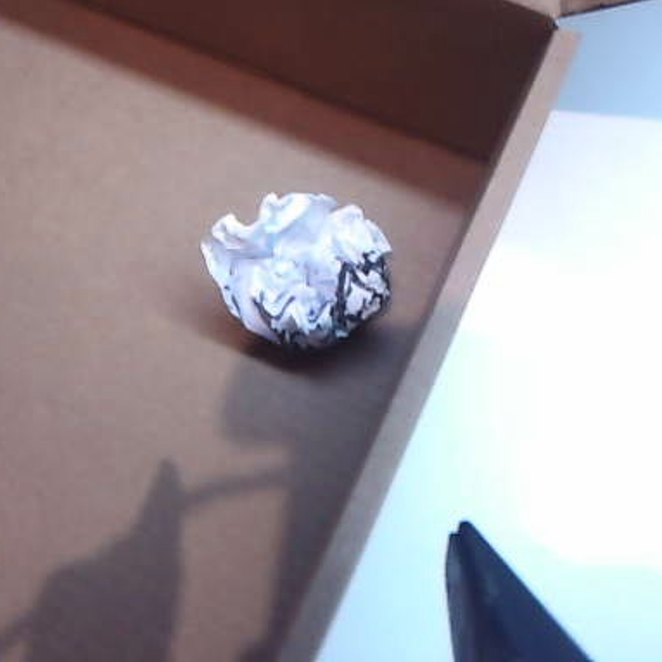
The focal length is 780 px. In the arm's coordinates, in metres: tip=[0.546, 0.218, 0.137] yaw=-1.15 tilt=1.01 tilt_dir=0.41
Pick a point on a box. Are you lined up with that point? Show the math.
Box: pixel (26, 52)
Going straight down, the gripper lands at: (251, 591)
Error right in the picture ≈ -0.074 m
Error up in the picture ≈ 0.148 m
Picture right, in the arm's axes = (cos(yaw), sin(yaw)) = (cos(-1.15), sin(-1.15)) = (0.408, -0.913)
Picture up, in the arm's axes = (-sin(yaw), cos(yaw)) = (0.913, 0.408)
Move = error right · picture right + error up · picture up = -0.074 · (0.408, -0.913) + 0.148 · (0.913, 0.408) = (0.105, 0.128) m
Goal = tip + move = (0.546, 0.218) + (0.105, 0.128) = (0.651, 0.346) m
Distance to move = √(0.105² + 0.128²) = 0.166 m
Lined up (within 0.02 m)? 0.166 ≥ 0.02, so no
